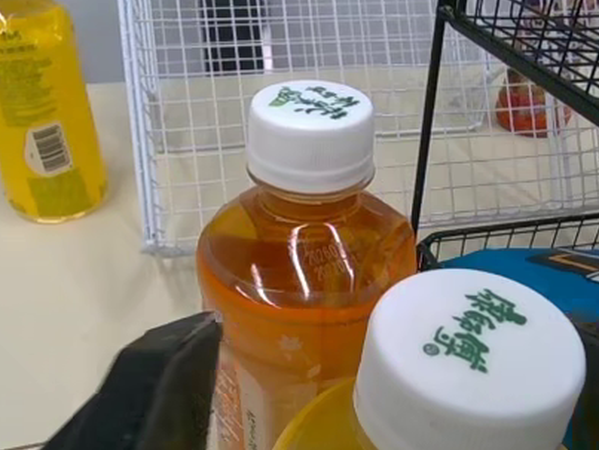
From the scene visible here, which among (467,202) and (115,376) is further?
(467,202)

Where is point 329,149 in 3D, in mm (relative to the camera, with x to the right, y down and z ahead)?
(7, -17, 132)

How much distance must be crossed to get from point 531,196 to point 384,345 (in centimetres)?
39.0

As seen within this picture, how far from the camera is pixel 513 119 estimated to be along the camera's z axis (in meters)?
0.481

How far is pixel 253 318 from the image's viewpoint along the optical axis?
145mm

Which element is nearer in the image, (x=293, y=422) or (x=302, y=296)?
(x=293, y=422)

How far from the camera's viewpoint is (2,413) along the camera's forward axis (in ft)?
0.840

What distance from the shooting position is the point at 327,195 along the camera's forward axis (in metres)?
0.139

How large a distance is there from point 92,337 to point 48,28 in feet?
0.551

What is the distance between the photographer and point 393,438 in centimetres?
7.1

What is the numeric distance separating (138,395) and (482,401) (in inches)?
1.60

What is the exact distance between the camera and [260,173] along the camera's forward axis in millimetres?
141

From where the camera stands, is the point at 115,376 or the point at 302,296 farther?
the point at 302,296

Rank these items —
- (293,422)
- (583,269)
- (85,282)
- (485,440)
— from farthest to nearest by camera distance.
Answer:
(85,282)
(583,269)
(293,422)
(485,440)

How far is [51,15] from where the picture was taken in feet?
1.088

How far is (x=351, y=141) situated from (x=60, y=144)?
0.269 m

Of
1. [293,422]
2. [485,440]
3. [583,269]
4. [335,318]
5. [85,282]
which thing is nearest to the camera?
[485,440]

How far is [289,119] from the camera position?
13.3 cm

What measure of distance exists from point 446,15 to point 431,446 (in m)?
0.184

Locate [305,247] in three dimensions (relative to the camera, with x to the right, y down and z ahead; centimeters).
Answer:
(0.2, 0.6, 14.6)

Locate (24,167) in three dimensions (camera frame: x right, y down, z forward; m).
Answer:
(-0.161, -0.033, 0.355)

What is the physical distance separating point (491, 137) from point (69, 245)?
13.39 inches

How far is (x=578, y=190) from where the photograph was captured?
0.427 metres
